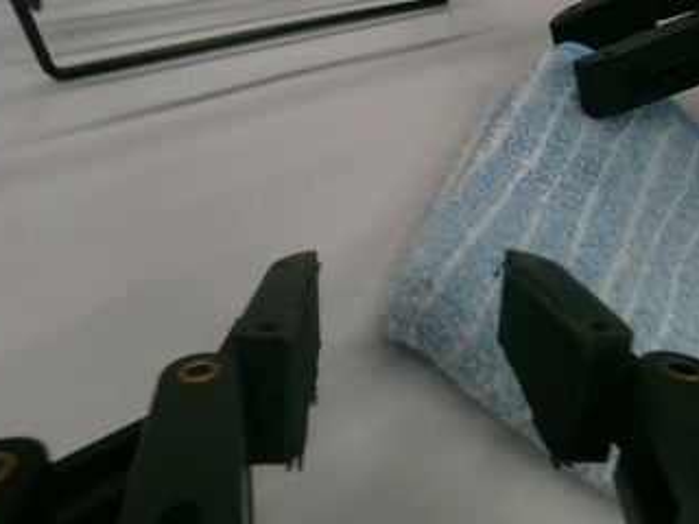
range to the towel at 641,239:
7.0 in
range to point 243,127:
7.1 in
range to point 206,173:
6.6 in
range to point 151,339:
5.3 in
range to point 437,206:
6.6 in
